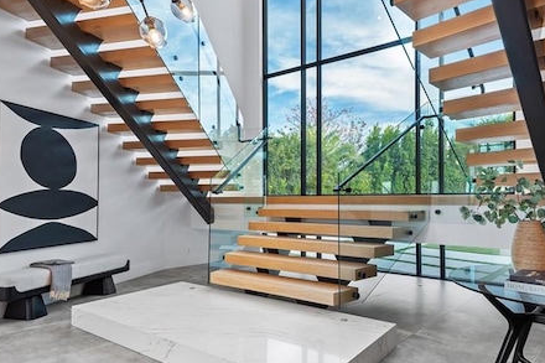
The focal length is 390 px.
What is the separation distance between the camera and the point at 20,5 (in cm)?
398

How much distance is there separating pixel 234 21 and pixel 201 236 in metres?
4.30

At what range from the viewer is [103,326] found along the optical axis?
3.40 meters

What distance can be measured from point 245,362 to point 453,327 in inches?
82.2

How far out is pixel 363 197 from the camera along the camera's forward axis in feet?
12.8

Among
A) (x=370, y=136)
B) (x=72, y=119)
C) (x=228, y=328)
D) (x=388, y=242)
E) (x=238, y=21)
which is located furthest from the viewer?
(x=238, y=21)

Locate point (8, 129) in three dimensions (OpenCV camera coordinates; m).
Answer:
(-2.63, -0.52, 4.17)

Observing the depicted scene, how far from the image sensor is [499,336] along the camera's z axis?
3102 mm

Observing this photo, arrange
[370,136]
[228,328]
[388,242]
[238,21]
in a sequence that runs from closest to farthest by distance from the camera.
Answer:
[228,328] < [388,242] < [370,136] < [238,21]

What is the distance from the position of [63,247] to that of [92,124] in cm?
156

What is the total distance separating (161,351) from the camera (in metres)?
2.87

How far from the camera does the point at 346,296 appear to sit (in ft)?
10.9

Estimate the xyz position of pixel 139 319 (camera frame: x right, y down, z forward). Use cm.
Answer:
(-111, 117, 336)

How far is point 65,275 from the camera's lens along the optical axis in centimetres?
419

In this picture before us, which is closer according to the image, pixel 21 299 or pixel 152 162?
pixel 21 299

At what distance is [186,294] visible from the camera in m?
4.15

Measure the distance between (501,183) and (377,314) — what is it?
1909 mm

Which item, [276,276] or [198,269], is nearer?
[276,276]

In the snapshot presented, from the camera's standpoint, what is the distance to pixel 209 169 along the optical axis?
5497mm

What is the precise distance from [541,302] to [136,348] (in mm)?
2797

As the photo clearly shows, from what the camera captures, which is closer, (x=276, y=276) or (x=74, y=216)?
(x=276, y=276)

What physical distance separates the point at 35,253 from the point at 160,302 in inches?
66.5

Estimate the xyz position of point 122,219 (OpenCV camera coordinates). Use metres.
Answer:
(-2.08, 0.54, 5.61)
